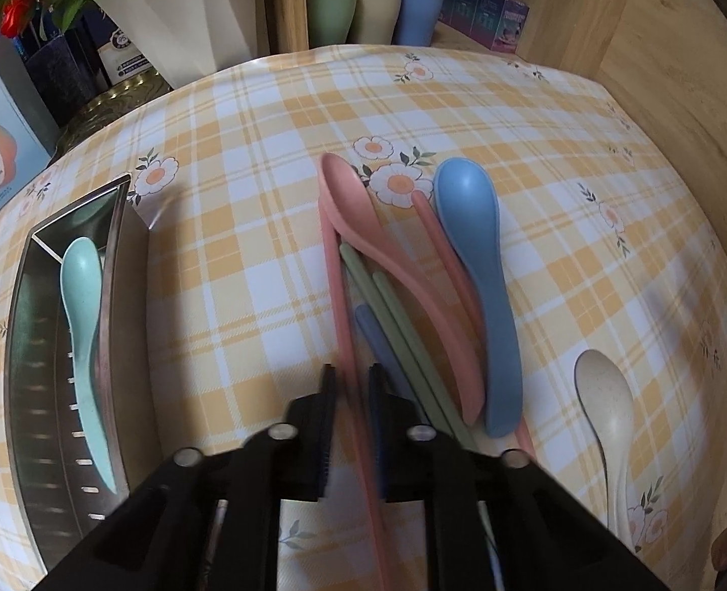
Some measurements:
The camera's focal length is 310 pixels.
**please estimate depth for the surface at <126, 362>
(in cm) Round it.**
Its depth is about 10 centimetres.

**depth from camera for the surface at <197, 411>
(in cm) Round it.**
Depth: 12 centimetres.

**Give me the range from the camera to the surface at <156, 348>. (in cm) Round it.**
That's 13 centimetres.

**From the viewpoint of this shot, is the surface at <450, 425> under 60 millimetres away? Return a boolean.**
false

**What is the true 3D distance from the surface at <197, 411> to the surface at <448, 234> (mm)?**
Around 150 millimetres, point to point.

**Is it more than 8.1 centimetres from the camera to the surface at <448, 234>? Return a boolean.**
true

